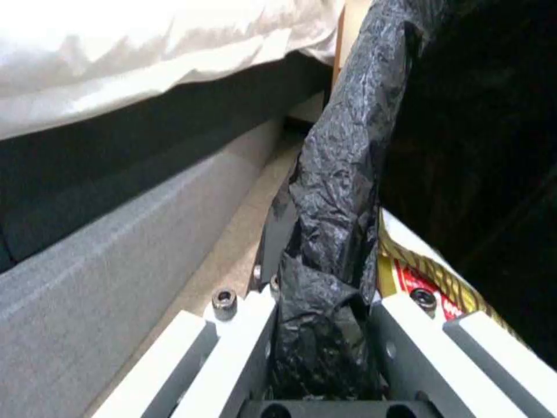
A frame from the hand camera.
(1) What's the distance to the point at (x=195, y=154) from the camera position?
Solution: 488 mm
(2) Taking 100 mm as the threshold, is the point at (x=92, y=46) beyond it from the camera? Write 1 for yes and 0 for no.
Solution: 1
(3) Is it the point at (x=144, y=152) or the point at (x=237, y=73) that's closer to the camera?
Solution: The point at (x=144, y=152)
